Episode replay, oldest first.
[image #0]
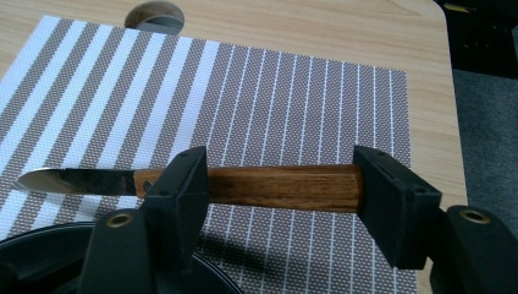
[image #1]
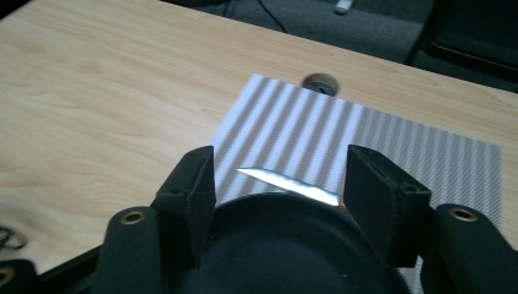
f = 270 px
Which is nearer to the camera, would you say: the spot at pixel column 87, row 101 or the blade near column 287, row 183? blade near column 287, row 183
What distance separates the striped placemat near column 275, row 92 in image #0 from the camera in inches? 8.0
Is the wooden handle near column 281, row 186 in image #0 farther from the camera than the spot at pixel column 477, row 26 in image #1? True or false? false
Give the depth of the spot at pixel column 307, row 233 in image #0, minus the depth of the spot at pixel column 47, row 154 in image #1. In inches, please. -5.8
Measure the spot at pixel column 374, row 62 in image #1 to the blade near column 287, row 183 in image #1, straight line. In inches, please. 8.9
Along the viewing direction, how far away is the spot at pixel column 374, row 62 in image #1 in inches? 14.7
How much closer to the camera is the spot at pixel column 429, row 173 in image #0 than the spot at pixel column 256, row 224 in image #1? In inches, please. 2.5
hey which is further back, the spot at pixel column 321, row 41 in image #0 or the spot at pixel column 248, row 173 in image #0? spot at pixel column 321, row 41 in image #0
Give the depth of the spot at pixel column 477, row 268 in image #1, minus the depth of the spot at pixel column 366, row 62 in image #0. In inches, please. -6.6
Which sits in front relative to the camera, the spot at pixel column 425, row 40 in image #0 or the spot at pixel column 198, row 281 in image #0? spot at pixel column 198, row 281 in image #0
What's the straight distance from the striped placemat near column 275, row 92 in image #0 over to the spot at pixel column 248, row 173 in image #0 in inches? 4.6
